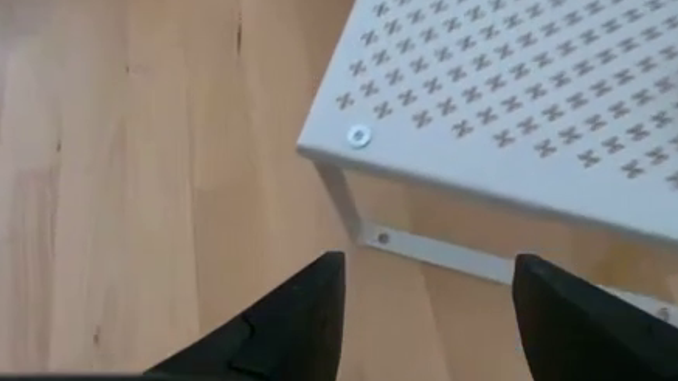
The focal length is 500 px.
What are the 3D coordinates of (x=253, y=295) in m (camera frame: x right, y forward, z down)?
(-0.052, 0.317, 0.065)

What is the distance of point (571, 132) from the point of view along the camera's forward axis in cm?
18.2

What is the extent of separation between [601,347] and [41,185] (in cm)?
39.1

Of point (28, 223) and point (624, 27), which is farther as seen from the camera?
point (28, 223)

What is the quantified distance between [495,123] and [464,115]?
0.040 ft

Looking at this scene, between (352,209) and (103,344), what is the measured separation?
175 mm

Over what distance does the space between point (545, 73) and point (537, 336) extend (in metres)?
0.136

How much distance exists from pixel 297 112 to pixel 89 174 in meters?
0.152

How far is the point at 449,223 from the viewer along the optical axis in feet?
1.032

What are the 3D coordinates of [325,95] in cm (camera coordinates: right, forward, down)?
(-0.5, 20.4, -3.8)

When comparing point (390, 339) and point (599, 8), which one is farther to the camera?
point (390, 339)

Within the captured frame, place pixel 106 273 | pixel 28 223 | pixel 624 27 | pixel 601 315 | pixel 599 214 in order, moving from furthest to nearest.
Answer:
pixel 28 223 > pixel 106 273 > pixel 624 27 > pixel 599 214 > pixel 601 315

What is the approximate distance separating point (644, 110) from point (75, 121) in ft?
1.226

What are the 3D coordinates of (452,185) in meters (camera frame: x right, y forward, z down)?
(0.042, 0.183, -0.002)

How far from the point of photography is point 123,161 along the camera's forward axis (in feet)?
1.212

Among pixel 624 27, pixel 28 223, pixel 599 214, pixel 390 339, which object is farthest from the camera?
pixel 28 223

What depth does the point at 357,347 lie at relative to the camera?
29.5 centimetres

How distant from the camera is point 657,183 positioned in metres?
0.169

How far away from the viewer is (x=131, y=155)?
0.371m

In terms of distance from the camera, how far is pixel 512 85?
0.634 feet

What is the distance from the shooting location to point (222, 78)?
38.5cm

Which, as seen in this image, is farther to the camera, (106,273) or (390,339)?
(106,273)

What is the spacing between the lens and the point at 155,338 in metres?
0.317
